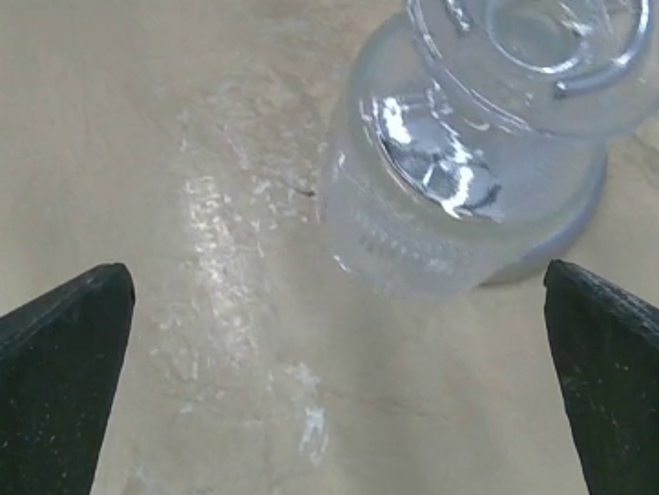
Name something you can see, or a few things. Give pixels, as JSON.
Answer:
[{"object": "wine glass", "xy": [466, 174]}]

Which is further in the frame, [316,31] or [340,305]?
[316,31]

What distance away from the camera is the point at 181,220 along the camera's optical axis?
361mm

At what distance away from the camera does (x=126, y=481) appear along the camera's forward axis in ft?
1.043

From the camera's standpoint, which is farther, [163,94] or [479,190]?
[163,94]

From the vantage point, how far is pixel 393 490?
0.325 metres

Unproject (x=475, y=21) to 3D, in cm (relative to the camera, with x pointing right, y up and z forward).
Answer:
(2.9, 4.4, 13.8)

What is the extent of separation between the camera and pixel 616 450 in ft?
0.363

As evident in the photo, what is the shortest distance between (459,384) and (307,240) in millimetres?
101

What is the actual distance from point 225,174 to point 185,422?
0.124 m

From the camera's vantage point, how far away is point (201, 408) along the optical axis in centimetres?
33.1

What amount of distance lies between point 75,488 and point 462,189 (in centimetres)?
10.2

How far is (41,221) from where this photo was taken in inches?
13.98

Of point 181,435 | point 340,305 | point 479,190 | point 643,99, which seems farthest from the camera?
point 340,305

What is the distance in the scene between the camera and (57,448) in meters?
0.117

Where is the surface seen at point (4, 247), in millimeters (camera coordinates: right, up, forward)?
(-157, 0, 350)

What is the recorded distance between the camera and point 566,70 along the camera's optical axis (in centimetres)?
13.3

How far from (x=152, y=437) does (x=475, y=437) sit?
0.146 metres
